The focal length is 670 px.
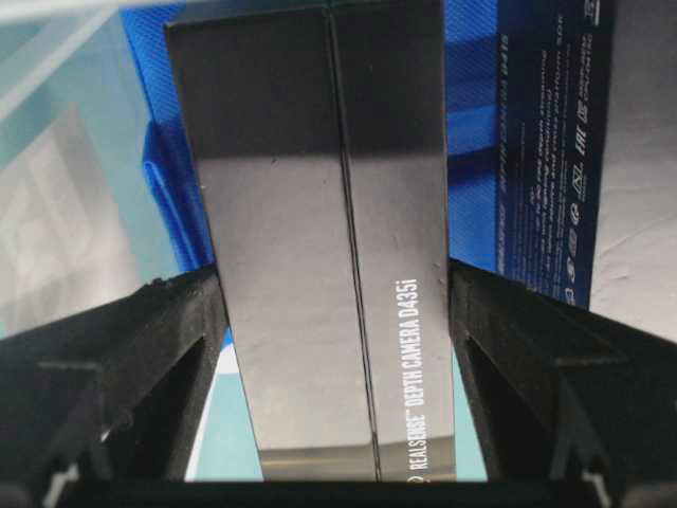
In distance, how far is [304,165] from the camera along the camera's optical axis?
0.426ft

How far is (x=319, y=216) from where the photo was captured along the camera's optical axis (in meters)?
0.136

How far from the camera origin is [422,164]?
13.0 cm

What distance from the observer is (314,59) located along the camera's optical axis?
0.119 m

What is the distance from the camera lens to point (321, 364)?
0.154 metres

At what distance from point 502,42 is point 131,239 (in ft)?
0.408

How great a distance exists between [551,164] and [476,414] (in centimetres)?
6.8

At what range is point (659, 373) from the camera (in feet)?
0.299

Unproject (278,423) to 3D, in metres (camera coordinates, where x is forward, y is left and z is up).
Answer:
(0.163, 0.012, -0.042)

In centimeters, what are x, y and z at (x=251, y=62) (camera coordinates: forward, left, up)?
(11.9, 1.4, 3.3)

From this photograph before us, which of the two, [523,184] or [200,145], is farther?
[523,184]

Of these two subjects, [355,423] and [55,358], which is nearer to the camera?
[55,358]

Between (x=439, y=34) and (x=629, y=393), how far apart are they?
0.217ft

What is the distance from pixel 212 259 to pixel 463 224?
0.091 m

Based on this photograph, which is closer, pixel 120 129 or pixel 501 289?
pixel 501 289

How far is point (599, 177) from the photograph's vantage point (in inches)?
5.38

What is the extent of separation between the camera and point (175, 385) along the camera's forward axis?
136 millimetres

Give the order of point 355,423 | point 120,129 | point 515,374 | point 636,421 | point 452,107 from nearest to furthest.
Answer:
1. point 636,421
2. point 515,374
3. point 355,423
4. point 120,129
5. point 452,107

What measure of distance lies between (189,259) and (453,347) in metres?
0.097

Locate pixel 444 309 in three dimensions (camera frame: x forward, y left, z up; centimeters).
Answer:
(14.8, -2.6, -1.3)

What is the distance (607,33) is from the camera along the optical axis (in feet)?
0.409

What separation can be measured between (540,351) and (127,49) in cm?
14.6

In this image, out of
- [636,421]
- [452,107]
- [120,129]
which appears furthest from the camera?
[452,107]
